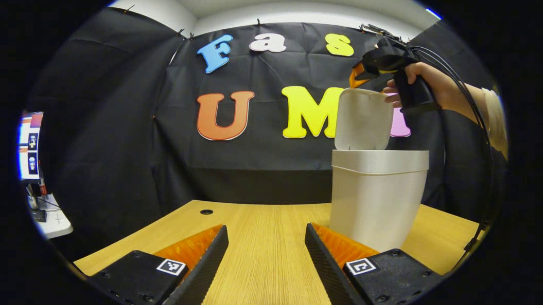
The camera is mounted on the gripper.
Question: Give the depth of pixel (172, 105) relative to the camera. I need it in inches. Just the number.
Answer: 28.1

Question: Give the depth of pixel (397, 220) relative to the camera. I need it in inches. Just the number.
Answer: 8.8

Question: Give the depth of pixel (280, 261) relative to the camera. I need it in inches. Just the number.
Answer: 10.9

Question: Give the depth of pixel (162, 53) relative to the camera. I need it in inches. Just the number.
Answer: 26.2

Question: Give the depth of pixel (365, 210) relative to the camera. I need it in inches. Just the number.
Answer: 9.0

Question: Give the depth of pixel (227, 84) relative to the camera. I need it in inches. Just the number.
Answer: 29.5

